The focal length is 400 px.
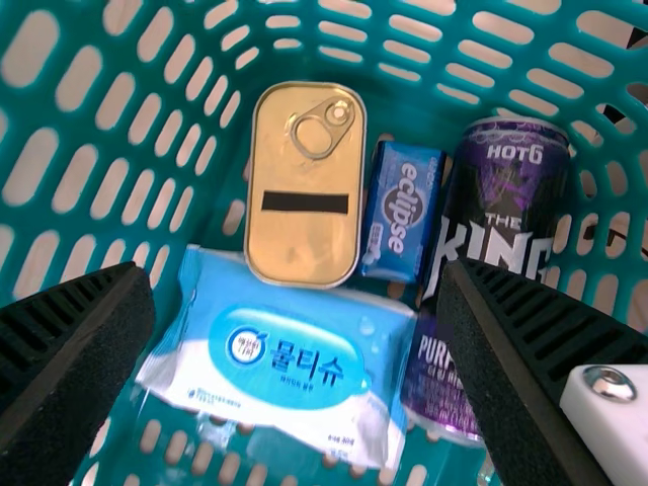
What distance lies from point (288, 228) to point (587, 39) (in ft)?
0.48

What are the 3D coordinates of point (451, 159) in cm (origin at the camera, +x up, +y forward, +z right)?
(4.6, 23.5, 7.6)

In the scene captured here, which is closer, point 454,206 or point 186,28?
point 186,28

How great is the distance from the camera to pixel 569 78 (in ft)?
0.56

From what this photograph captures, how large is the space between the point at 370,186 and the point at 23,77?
16.2cm

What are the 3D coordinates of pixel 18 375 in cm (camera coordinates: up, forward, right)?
(-2.5, 7.2, -5.6)

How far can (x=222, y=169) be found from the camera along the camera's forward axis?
0.771ft

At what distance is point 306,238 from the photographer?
196mm

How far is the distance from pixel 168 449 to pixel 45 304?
0.19m

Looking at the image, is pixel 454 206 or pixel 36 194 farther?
pixel 454 206

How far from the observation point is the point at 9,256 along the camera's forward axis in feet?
0.41

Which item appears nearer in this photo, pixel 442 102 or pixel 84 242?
pixel 84 242

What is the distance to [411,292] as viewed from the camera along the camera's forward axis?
230 mm

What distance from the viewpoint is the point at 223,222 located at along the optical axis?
0.24 metres

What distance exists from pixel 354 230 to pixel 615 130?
128mm

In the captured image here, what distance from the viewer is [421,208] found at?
0.22 m

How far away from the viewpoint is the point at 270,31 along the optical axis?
0.20 m

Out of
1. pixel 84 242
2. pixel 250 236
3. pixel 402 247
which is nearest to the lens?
pixel 84 242

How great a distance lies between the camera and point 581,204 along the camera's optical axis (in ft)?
0.67

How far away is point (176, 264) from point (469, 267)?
16.7cm

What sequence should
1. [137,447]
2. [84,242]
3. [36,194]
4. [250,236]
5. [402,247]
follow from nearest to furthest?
[36,194] < [84,242] < [250,236] < [402,247] < [137,447]

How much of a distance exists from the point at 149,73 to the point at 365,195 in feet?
0.42

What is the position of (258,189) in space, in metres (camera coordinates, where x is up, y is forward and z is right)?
(0.023, 0.198, -0.033)
